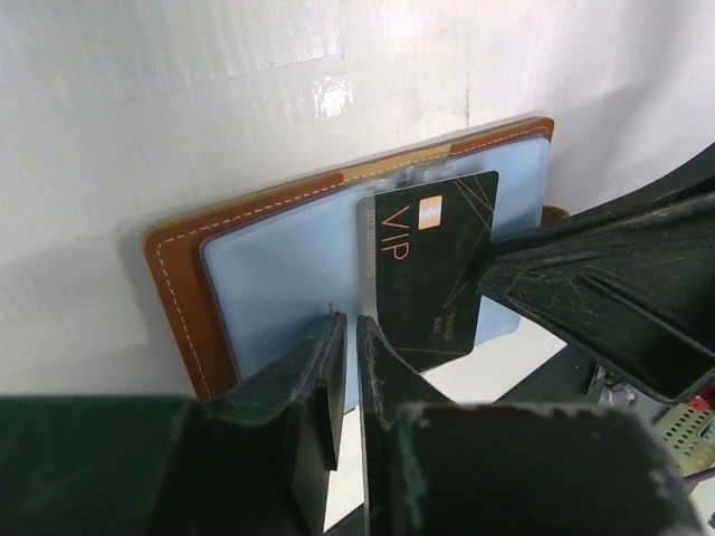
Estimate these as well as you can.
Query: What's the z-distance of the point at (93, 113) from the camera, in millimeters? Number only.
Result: 88
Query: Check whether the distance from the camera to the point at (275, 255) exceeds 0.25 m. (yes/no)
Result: no
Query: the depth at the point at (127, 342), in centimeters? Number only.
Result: 11.4
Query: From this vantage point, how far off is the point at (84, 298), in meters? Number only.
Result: 0.103
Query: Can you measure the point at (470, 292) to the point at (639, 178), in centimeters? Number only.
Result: 16.0
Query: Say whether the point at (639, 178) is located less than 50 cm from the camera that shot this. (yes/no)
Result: yes
